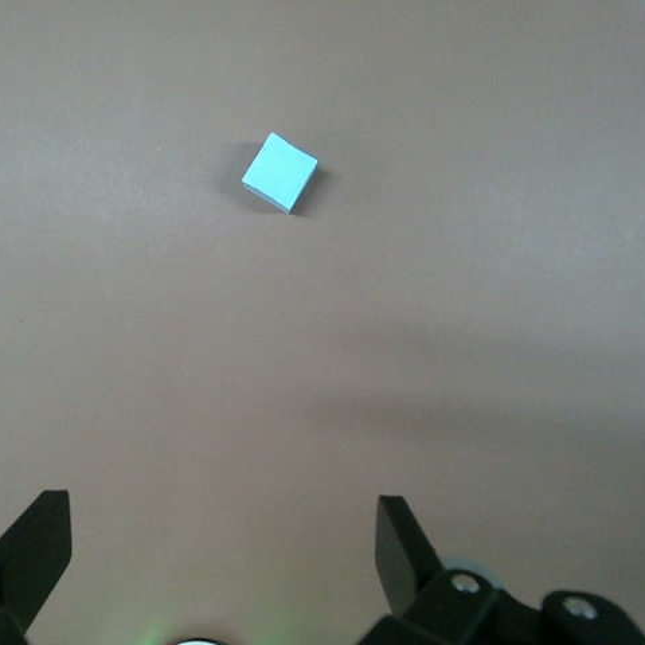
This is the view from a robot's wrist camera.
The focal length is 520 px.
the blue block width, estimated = 6.1 cm.
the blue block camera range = 54.9 cm.
